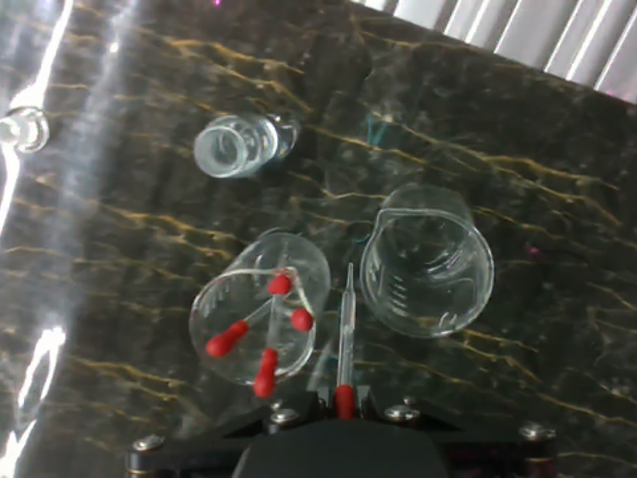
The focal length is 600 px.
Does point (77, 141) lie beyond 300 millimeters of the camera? Yep.
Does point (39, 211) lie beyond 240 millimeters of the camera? Yep.
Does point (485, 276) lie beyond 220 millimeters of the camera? Yep.
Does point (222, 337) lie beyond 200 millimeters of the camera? Yep.
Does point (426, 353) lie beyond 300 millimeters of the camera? Yep.
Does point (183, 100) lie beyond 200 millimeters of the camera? Yep.
